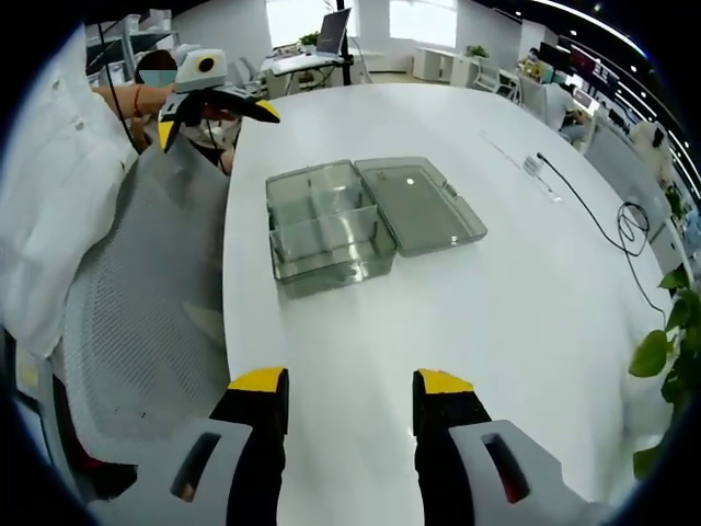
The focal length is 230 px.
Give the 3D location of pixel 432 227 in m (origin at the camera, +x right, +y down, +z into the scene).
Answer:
(0.091, -0.045, 0.248)

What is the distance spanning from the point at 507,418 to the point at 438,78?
5267 mm

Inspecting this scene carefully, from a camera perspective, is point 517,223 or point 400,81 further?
point 400,81

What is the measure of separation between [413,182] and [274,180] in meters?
0.187

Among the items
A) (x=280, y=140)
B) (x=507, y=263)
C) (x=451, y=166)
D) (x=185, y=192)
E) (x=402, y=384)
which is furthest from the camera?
(x=280, y=140)

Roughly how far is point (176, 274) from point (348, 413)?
23.9 cm

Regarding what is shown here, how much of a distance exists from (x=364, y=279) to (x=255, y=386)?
0.174 m

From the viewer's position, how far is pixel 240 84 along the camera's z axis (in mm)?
1807

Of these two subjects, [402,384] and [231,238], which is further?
[231,238]

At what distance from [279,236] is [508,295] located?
0.265 metres

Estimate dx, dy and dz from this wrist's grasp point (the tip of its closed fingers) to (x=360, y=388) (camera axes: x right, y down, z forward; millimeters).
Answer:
(4, 47, 62)

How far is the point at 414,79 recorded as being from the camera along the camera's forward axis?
3.332 m

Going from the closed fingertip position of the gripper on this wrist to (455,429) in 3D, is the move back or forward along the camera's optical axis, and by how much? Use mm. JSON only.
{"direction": "back", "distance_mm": 70}

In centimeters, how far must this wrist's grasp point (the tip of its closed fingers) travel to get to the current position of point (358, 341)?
8.7

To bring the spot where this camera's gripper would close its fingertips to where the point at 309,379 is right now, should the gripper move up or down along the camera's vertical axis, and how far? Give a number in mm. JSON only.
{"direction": "down", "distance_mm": 41}

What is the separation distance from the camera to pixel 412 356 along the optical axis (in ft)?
0.659

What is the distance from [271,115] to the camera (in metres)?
0.249

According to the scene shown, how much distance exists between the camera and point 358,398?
183 millimetres

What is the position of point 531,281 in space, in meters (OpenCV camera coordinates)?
(0.233, 0.017, 0.233)

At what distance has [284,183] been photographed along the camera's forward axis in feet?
0.941

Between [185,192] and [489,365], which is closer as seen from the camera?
[489,365]

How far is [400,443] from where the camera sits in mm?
157

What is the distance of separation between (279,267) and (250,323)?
0.072 metres

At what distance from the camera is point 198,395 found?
6.12 inches

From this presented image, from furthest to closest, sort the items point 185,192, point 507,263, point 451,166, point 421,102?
point 421,102, point 451,166, point 185,192, point 507,263

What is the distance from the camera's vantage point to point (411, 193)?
281 millimetres

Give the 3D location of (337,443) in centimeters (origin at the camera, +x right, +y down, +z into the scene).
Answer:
(-1.2, 15.4, 16.0)
